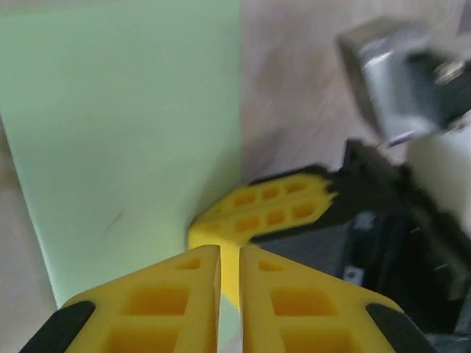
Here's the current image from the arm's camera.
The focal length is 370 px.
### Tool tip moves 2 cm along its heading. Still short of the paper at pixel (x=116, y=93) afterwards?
Yes

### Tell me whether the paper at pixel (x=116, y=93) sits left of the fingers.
Yes

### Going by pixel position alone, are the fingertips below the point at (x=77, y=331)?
No

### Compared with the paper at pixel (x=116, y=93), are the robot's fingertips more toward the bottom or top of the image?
Bottom

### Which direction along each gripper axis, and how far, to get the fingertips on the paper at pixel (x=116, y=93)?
Left: 3.7 cm, up: 3.0 cm, forward: 4.3 cm

